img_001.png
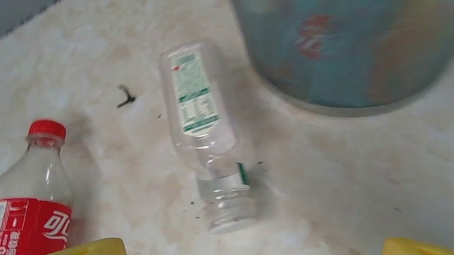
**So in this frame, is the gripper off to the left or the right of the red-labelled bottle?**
Right.

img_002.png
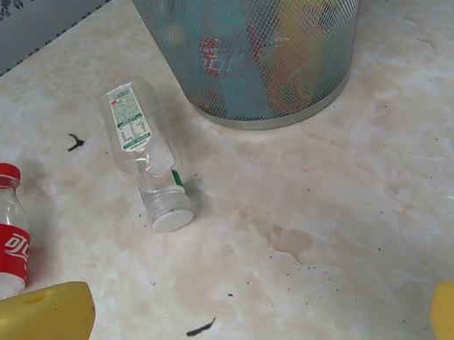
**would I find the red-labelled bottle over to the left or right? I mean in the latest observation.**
Left.

